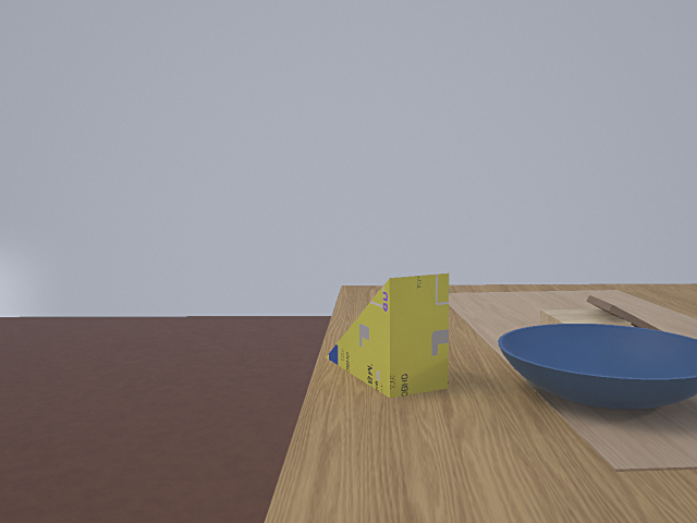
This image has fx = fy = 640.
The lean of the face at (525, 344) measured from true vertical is 38°.
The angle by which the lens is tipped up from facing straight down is 83°.
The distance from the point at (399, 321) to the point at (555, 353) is 17.3cm.
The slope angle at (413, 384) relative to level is 90°.
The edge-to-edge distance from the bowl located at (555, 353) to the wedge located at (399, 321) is 4.2cm.
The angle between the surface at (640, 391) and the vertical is 36°.
